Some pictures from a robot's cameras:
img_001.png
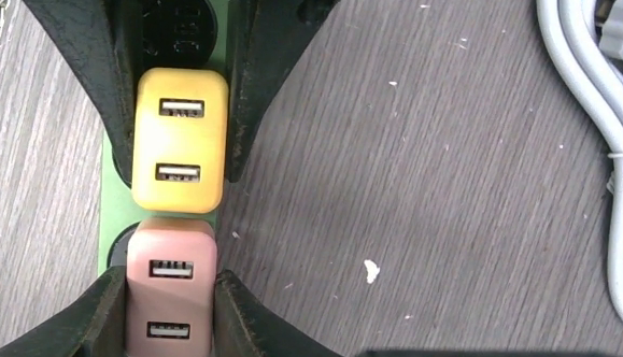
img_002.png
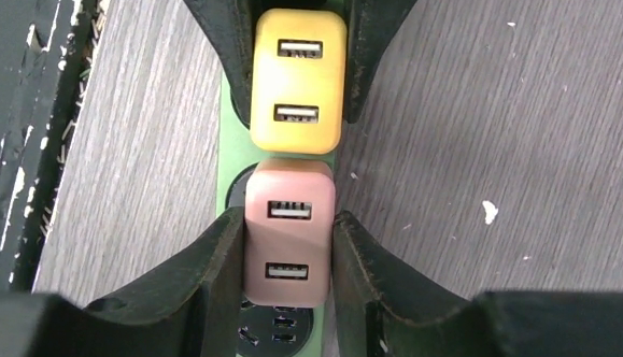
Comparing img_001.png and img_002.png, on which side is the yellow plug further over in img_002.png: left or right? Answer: Right
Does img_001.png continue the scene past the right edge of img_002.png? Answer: Yes
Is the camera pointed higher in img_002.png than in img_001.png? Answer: No
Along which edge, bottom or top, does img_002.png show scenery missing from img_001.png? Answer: Bottom
